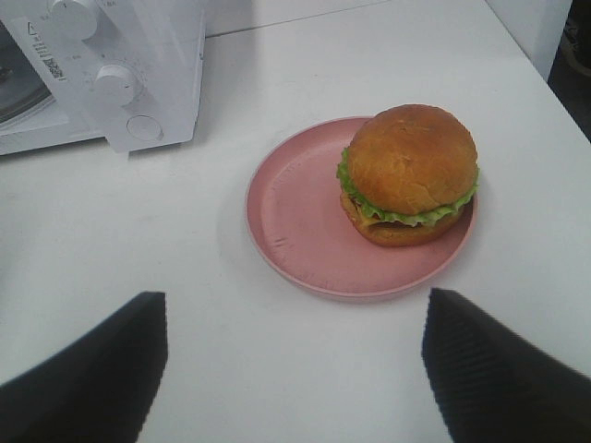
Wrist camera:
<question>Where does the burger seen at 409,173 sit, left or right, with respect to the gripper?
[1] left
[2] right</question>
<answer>[2] right</answer>
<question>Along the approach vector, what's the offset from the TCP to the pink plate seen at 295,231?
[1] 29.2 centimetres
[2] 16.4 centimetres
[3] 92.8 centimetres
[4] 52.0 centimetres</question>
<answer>[1] 29.2 centimetres</answer>
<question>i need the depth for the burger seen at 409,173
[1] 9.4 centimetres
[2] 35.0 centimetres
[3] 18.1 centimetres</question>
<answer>[2] 35.0 centimetres</answer>
